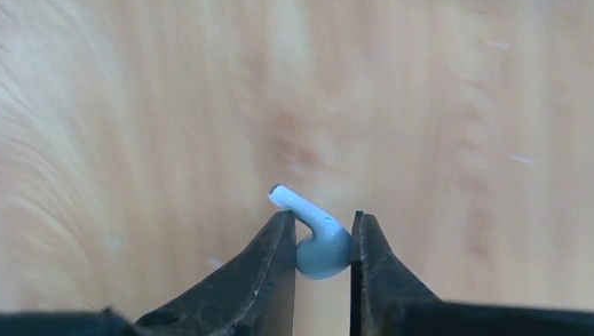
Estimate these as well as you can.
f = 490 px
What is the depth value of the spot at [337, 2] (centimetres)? 21.9
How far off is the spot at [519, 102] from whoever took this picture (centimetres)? 26.3
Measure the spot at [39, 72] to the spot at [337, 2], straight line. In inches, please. 4.8
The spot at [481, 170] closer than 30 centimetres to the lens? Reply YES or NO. YES
